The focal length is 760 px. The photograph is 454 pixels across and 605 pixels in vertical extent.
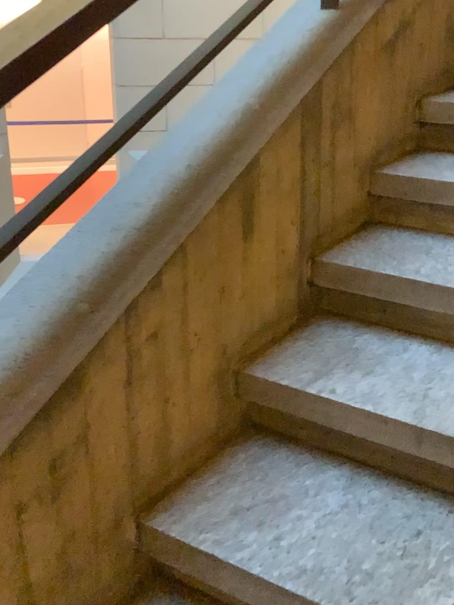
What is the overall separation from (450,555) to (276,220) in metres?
0.74

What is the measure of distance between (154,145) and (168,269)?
36cm

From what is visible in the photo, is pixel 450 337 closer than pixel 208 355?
No

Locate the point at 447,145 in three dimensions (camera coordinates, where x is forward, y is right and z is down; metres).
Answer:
(2.13, 0.64, -0.45)

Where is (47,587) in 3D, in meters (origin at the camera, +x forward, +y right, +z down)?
(1.26, -0.28, 0.45)

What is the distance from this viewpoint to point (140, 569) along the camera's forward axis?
145cm

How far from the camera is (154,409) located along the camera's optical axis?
4.59ft

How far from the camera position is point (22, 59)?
1.09 metres

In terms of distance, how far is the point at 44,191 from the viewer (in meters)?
1.25

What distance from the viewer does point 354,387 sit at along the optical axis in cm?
151

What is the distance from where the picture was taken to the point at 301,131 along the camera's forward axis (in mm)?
1653

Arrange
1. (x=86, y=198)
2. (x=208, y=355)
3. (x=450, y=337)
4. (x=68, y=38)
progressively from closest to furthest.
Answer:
(x=68, y=38)
(x=86, y=198)
(x=208, y=355)
(x=450, y=337)

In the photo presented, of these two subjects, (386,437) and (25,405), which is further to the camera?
(386,437)

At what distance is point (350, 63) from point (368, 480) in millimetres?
963

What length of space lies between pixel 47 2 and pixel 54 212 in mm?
355

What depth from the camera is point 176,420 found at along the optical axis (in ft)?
4.82

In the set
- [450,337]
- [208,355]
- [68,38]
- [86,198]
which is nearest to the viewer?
[68,38]

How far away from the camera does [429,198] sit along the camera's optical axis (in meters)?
1.91

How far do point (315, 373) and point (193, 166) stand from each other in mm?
490

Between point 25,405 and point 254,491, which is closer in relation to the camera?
point 25,405

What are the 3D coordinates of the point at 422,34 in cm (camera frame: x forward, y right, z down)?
(211, 57, -78)

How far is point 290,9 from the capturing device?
1.88 m

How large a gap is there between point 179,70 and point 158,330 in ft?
1.70
